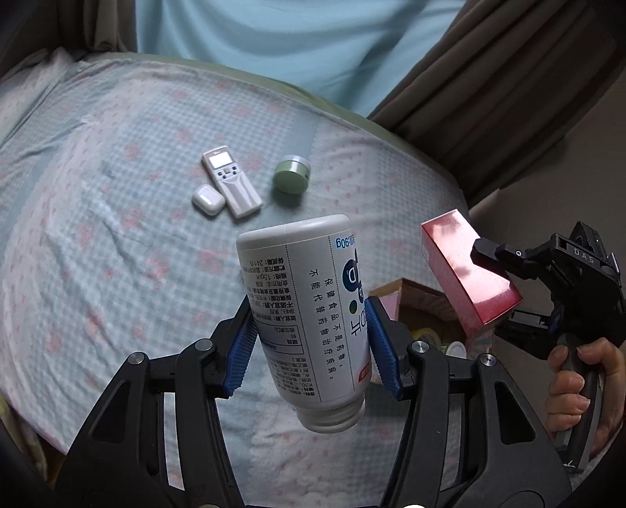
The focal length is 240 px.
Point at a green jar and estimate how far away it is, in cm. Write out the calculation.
Pixel: (292, 180)
Edge pixels: (288, 194), (296, 155)
Size in pixels = sqrt((296 - 288)**2 + (194 - 155)**2) = 40 px
Physical size ~ 7.7 cm
Depth = focal length * physical size / size in pixels = 240 * 7.7 / 40 = 46.2 cm
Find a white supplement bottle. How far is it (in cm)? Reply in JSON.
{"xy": [309, 313], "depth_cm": 8.1}
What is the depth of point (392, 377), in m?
0.069
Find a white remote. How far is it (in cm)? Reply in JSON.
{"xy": [232, 186], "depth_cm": 41.0}
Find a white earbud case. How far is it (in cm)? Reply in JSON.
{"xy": [208, 200], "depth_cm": 38.2}
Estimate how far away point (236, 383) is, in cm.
7.2
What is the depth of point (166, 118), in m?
0.423
